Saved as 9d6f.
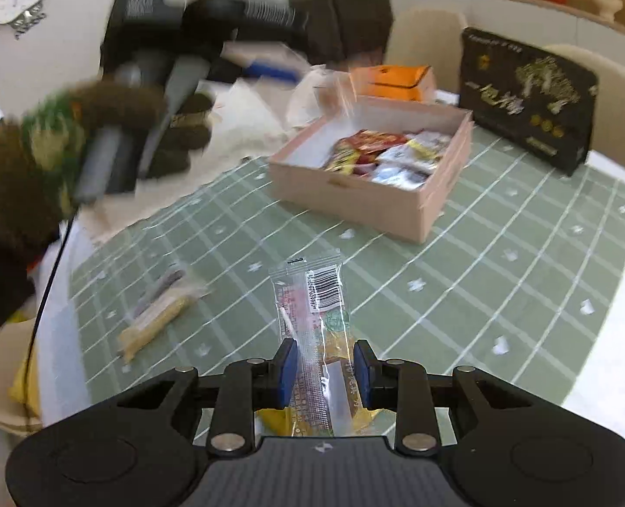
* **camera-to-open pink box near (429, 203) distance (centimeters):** 29.8
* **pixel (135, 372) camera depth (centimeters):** 29.9
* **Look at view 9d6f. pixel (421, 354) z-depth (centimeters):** 24.4
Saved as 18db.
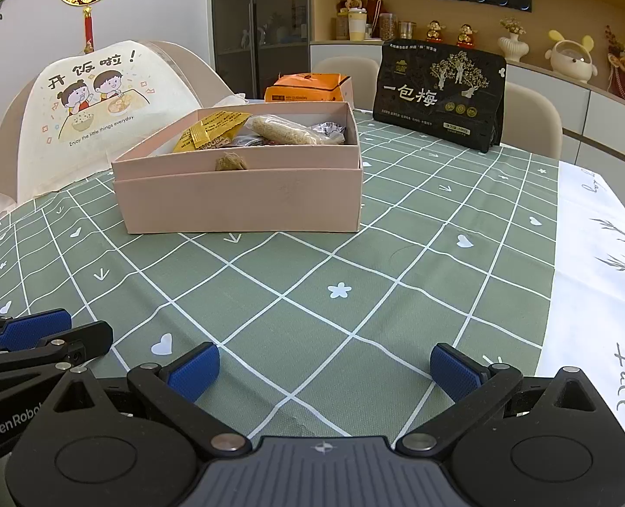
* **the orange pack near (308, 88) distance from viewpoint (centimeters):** 52.7
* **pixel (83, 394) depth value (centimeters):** 6.7
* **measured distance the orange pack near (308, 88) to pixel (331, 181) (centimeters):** 39.7
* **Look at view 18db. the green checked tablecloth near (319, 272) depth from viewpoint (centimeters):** 20.3
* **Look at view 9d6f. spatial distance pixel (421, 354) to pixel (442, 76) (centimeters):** 115.4
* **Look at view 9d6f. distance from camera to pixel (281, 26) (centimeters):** 17.9
